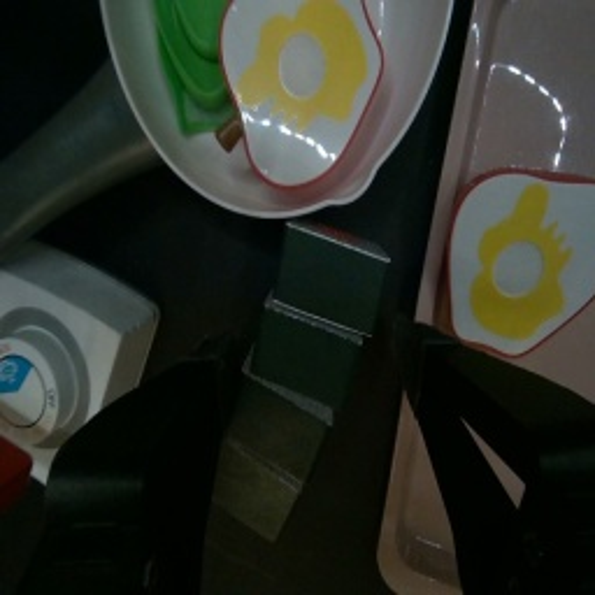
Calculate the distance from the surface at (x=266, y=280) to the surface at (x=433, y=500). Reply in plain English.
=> It's about 0.102 m.
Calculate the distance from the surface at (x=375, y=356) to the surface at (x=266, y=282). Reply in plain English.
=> It's about 0.052 m.
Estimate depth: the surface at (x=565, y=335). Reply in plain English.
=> Estimated at 0.143 m.
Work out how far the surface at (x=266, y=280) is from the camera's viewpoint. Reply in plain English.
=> Maybe 0.157 m.
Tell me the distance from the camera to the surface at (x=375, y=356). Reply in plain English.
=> Approximately 0.154 m.
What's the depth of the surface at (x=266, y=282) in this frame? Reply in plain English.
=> I'd say 0.157 m.
